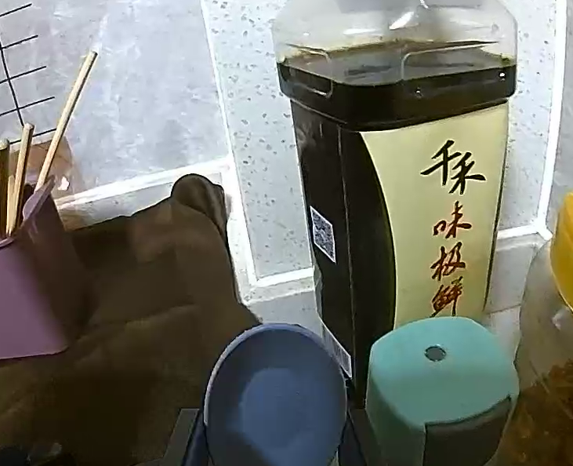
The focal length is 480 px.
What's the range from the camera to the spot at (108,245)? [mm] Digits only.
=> 422
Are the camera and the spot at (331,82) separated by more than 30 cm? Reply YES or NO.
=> NO
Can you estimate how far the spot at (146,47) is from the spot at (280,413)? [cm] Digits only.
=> 36.8
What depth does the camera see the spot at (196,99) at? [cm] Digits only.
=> 42.3
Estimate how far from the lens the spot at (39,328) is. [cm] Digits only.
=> 30.8
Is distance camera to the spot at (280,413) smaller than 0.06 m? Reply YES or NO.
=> NO
